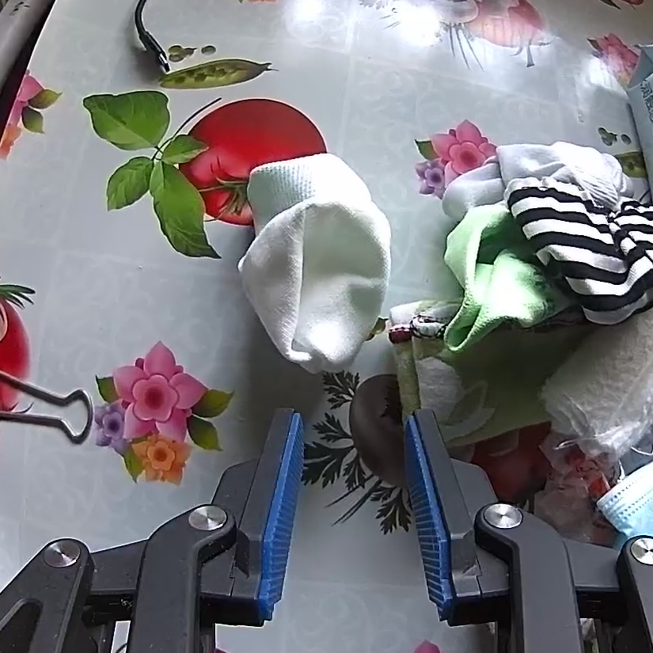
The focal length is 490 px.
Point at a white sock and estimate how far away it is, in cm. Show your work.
Location: (314, 267)
Edge pixels: (245, 255), (389, 270)
Size in the image = √((389 - 245)² + (270 - 255)²) = 145 px
True size ≈ 4.8 cm
Distance from the camera = focal length · true size / size in the image = 490 · 4.8 / 145 = 16.2 cm
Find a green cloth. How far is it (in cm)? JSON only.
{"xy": [491, 257], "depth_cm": 16.2}
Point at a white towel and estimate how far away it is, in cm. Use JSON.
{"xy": [622, 375], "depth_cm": 15.9}
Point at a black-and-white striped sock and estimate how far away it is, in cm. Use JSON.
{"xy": [618, 260], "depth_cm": 15.2}
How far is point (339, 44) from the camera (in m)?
0.238
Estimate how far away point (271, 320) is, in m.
0.153
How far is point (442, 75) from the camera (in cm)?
24.3
